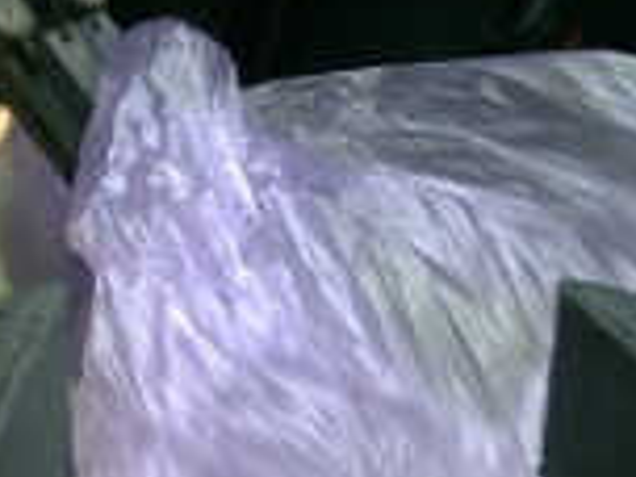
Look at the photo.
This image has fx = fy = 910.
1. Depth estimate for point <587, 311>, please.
Its depth is about 9.8 centimeters.
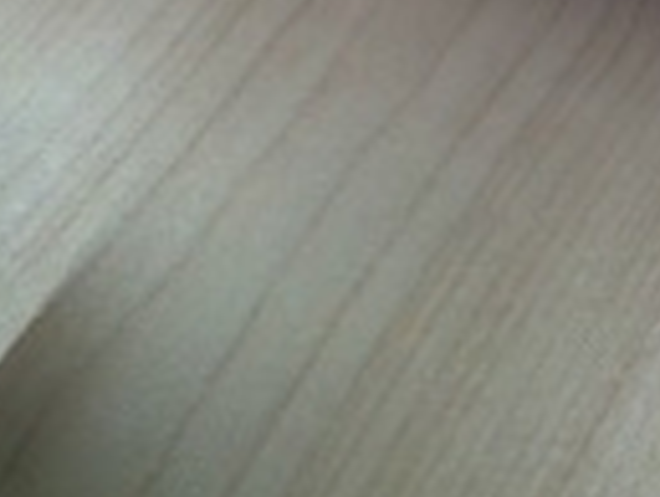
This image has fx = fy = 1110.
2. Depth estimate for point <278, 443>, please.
Its depth is about 10.1 centimeters.
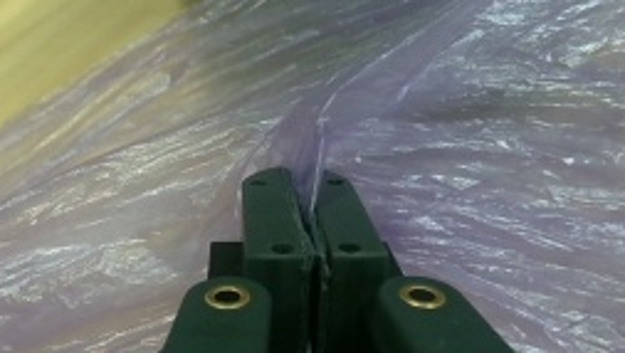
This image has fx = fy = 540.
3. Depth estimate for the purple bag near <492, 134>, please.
Its depth is about 20.7 centimeters.
